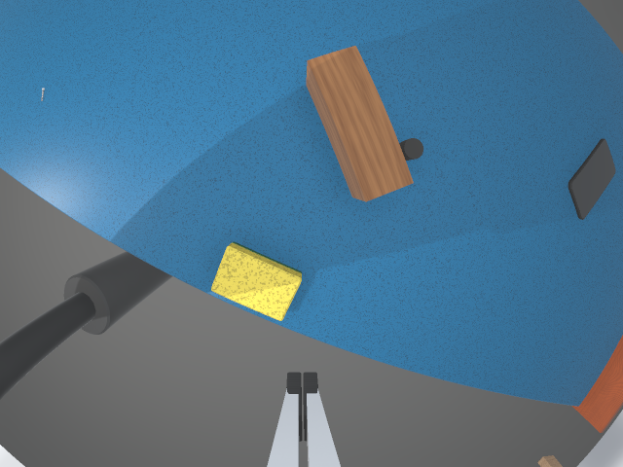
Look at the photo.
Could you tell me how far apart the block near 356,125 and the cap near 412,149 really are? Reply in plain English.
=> The actual distance between the block near 356,125 and the cap near 412,149 is close to 0.081 m.
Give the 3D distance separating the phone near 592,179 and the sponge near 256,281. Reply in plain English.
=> As the crow flies, the phone near 592,179 to the sponge near 256,281 is 0.526 m.
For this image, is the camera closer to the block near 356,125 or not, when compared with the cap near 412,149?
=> Yes.
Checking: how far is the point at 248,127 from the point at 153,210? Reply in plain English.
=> The point at 248,127 and the point at 153,210 are 0.147 m apart.
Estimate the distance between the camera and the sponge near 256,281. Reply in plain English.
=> The distance between the lens and the sponge near 256,281 is 0.302 m.
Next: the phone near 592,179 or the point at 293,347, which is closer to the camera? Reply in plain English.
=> Between the phone near 592,179 and the point at 293,347, the lens is nearest to the phone near 592,179.
